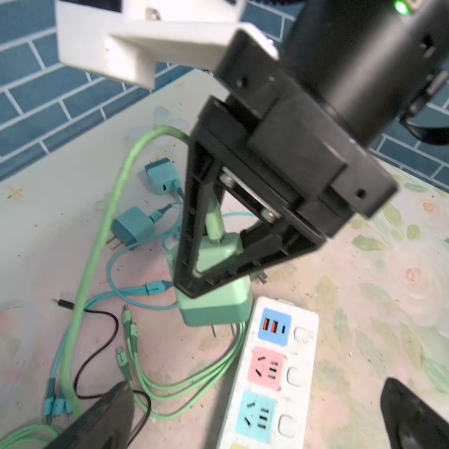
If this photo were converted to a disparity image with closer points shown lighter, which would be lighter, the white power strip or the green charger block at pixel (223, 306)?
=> the green charger block
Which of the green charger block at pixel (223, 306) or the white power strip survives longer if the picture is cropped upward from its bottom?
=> the green charger block
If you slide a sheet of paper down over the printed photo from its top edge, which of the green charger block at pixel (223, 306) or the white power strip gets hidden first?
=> the green charger block
